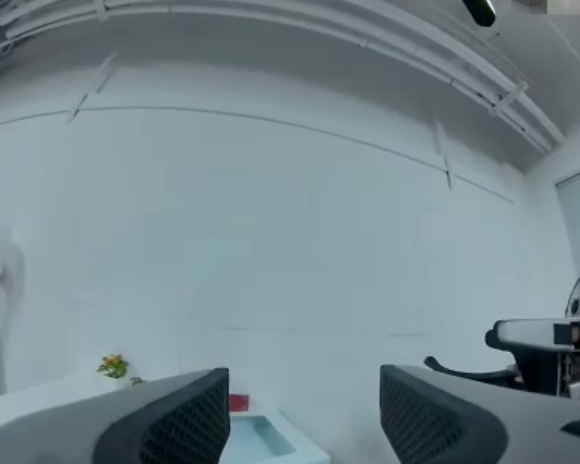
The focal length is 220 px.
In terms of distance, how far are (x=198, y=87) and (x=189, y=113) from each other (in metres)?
0.232

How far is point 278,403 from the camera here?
29.69 inches

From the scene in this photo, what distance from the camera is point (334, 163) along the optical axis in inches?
47.33

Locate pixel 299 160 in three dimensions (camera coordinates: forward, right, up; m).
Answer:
(1.168, 0.048, 0.373)

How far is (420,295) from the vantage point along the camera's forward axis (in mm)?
1021

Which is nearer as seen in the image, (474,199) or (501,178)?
(474,199)

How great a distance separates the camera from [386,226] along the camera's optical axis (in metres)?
1.125

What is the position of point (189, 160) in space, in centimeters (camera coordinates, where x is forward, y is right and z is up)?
(106.5, -49.6, 35.5)

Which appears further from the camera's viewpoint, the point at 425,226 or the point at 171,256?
the point at 425,226

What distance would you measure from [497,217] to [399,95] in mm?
1247

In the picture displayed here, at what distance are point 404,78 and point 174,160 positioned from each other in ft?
6.598

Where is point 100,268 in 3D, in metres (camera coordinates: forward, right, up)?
(0.825, -0.825, -0.138)

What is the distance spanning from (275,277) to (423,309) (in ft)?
2.534

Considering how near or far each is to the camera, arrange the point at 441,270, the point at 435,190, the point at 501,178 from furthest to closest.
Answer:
the point at 501,178, the point at 435,190, the point at 441,270

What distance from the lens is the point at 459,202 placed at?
131.2cm

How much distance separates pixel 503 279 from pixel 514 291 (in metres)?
0.184

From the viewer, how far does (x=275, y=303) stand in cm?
90.2

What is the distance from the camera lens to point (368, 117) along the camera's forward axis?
1402 mm

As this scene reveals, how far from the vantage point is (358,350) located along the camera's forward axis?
877mm

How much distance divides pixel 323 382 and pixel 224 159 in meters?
1.126

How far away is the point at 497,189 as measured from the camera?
4.853 ft

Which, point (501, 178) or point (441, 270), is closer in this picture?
point (441, 270)

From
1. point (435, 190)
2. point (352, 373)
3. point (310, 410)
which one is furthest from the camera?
point (435, 190)
